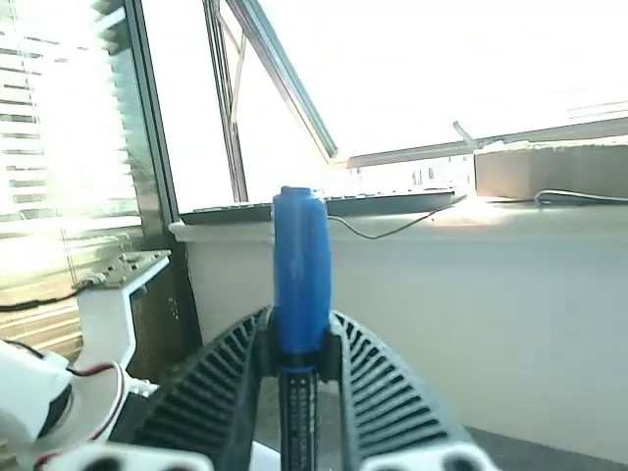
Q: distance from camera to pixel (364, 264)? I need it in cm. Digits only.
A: 59.8
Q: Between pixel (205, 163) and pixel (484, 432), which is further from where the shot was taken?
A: pixel (205, 163)
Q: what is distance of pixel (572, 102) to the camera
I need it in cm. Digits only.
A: 73.3
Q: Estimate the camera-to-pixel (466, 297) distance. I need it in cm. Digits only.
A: 52.4
